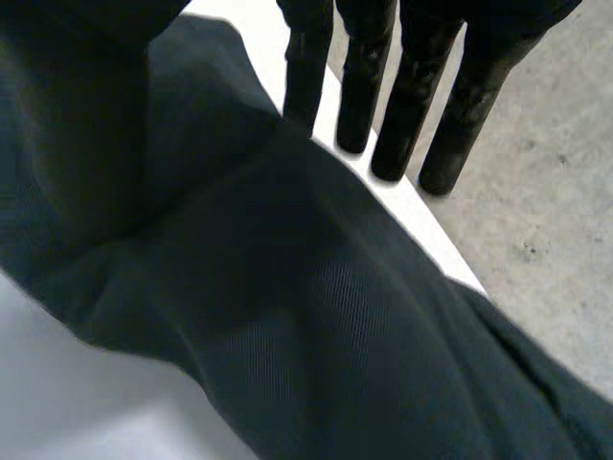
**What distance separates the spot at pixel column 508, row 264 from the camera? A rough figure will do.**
~496 mm

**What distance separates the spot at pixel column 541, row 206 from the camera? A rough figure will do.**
~473 mm

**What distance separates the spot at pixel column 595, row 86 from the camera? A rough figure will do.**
~439 mm

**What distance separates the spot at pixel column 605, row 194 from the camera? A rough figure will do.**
~436 mm

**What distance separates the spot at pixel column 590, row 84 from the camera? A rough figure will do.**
~442 mm

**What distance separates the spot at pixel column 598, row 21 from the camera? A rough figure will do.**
~437 mm

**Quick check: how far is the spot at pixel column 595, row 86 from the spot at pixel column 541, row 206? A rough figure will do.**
~149 mm

